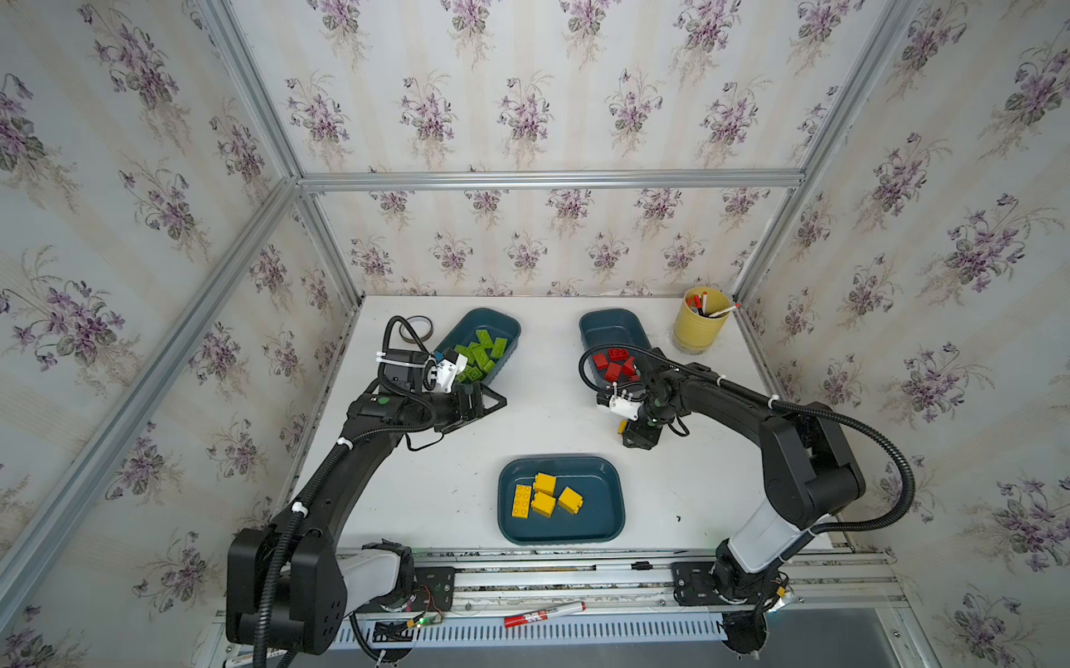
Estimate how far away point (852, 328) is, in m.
0.881
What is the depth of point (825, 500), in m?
0.470
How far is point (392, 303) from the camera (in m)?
1.241
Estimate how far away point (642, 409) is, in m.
0.814
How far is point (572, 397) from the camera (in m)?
1.013
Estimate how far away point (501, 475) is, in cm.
81.7
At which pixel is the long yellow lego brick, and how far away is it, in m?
(522, 495), 0.847 m
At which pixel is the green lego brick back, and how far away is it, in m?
(483, 335), 1.122 m
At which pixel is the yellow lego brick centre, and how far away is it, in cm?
(544, 482), 85.1 cm
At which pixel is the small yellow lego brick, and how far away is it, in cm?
(543, 504), 82.2 cm
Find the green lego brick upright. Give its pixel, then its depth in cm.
(497, 349), 109.5 cm
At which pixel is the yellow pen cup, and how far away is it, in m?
(693, 330), 1.025 m
